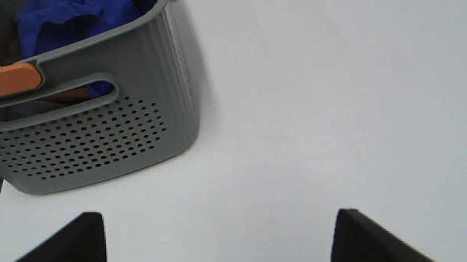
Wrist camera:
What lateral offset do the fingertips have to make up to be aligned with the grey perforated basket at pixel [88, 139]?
Left by 12.7 centimetres

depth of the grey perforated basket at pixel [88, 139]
38.8 centimetres

